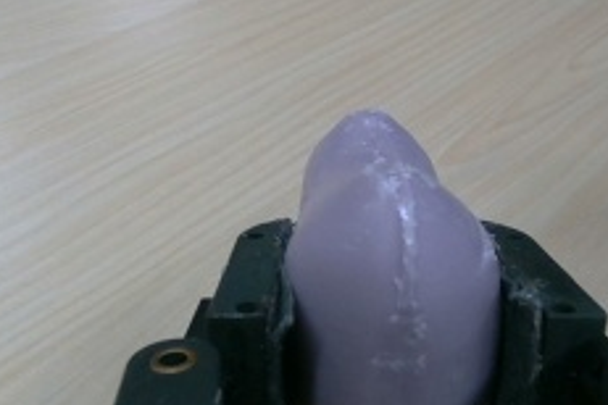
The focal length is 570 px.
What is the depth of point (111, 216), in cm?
28.5
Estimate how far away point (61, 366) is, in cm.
23.2
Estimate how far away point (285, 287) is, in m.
0.08
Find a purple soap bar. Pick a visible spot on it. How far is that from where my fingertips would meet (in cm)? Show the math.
Where the fingertips would meet: pixel (383, 264), depth: about 11.4 cm
Purple soap bar: pixel (390, 261), depth: about 7.3 cm
Forward = object depth - fingertip depth = 7.3 - 11.4 = -4.1 cm
Right of the fingertips: about -0.2 cm
Down from the fingertips: about -0.3 cm
Total distance = sqrt(forward^2 + right^2 + down^2) = sqrt((-4.1)^2 + (-0.2)^2 + (-0.3)^2) = 4.1 cm
